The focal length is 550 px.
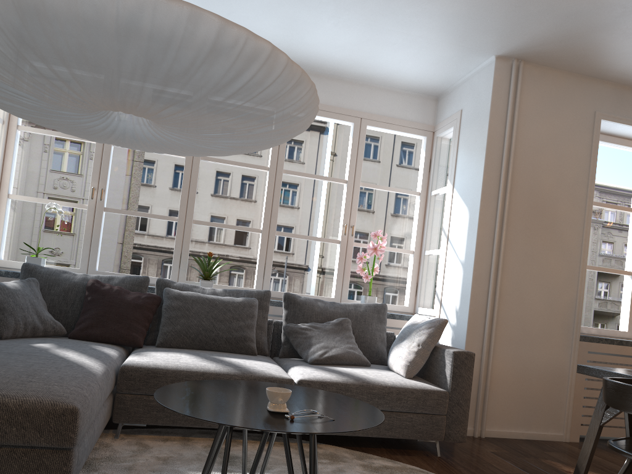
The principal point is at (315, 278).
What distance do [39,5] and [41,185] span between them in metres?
62.7

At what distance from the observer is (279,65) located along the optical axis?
1.73 meters

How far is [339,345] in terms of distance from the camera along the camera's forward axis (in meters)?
3.71

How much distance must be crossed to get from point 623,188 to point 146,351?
59.6 metres

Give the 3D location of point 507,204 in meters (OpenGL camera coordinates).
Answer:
(1.40, 0.54, -4.00)

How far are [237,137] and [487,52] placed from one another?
8.72 ft

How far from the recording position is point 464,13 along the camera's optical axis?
3.50 m

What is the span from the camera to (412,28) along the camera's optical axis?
148 inches

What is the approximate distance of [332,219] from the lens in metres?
55.4

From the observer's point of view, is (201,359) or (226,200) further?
(226,200)

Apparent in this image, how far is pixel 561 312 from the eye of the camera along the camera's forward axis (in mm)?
4140

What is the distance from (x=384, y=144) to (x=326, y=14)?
52847 millimetres

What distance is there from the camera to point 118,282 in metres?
3.73

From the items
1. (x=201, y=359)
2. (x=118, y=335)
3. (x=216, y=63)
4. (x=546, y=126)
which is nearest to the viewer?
(x=216, y=63)

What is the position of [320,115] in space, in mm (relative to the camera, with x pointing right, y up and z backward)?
(34, 1395, -4692)

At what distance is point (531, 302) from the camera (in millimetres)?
4082

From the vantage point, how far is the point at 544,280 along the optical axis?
4.11 metres

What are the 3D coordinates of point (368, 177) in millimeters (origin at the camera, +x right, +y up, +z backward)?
(5254, 10135, -54983)

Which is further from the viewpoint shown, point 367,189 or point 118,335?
point 367,189

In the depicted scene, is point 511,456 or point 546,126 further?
point 546,126

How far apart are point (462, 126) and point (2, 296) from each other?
351 centimetres

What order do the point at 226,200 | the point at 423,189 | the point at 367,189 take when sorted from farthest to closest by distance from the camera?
the point at 226,200 > the point at 367,189 > the point at 423,189

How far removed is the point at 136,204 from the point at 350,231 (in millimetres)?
56844
